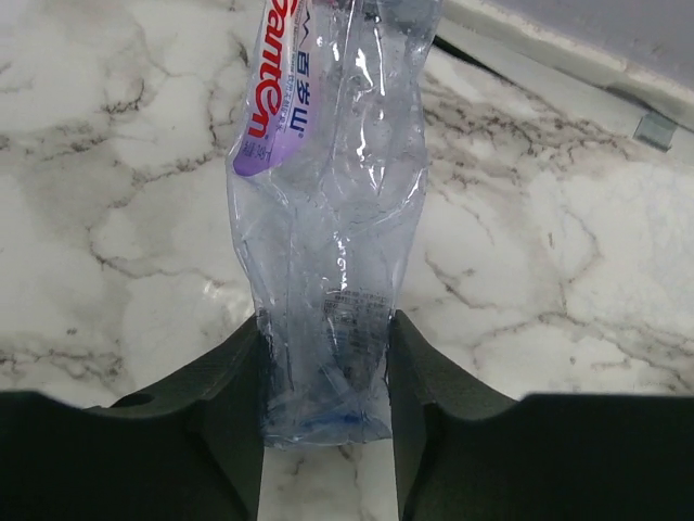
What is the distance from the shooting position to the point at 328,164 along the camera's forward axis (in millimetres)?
138

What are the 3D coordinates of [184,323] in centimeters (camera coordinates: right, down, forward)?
(-6.1, 2.2, 15.7)

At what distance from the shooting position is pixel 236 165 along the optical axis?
0.13 meters

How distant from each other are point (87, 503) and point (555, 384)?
15.9cm

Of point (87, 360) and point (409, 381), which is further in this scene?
point (87, 360)

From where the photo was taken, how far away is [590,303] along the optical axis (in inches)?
6.50

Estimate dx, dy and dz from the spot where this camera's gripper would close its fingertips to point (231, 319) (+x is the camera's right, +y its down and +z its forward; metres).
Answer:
(-0.038, 0.001, 0.009)

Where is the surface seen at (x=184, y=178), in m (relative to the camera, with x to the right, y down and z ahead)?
(-0.064, -0.033, 0.163)

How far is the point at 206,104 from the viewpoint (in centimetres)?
16.6

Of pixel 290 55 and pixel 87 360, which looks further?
pixel 87 360

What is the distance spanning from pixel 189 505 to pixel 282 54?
0.12 meters

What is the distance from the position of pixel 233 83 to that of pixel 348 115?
0.06 meters

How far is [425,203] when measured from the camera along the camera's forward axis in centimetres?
16.6

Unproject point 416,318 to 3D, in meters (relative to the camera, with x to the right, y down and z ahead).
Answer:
(0.025, 0.020, 0.161)

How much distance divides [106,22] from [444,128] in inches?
5.55

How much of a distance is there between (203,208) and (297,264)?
0.05 metres

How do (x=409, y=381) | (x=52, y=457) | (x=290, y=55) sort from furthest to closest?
(x=290, y=55), (x=409, y=381), (x=52, y=457)

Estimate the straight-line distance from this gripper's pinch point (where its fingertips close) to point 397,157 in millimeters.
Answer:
61

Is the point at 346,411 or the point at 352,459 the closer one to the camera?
the point at 346,411

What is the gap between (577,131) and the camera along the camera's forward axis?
6.79 inches

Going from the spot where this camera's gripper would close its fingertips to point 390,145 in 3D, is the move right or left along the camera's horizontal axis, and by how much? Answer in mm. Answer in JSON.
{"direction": "right", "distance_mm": 21}

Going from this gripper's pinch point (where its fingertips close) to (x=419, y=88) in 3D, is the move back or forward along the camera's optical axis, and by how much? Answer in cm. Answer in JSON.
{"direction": "forward", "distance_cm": 2.1}

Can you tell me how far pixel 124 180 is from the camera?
161 millimetres

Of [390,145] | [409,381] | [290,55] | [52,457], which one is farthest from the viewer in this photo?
[390,145]

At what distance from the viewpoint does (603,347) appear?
164 millimetres

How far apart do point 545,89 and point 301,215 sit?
0.12 m

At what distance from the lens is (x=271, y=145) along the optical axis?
12.9 cm
